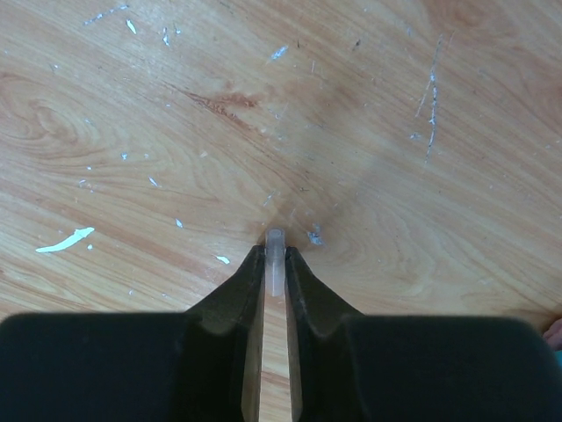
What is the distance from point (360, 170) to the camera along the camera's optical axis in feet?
0.421

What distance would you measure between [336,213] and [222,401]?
92 millimetres

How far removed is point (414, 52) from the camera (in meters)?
0.105

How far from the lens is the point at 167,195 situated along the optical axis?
0.138 m

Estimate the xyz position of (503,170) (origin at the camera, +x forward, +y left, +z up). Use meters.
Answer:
(0.126, -0.084, 0.014)

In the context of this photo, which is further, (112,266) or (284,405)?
(284,405)

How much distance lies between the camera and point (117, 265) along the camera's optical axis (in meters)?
0.160

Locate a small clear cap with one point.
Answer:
(275,246)

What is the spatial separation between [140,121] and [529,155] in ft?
0.461

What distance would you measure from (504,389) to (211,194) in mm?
119

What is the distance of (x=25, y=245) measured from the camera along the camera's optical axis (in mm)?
156

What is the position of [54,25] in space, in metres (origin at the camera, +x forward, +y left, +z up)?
(0.105, 0.070, 0.057)

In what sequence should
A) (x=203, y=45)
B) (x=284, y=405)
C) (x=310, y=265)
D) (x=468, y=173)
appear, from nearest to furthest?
(x=203, y=45), (x=468, y=173), (x=310, y=265), (x=284, y=405)

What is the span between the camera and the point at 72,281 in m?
0.167

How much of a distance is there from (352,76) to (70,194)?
0.391 feet

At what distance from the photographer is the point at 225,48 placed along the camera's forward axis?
4.20 inches

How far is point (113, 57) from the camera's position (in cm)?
10.9

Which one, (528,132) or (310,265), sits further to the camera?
(310,265)
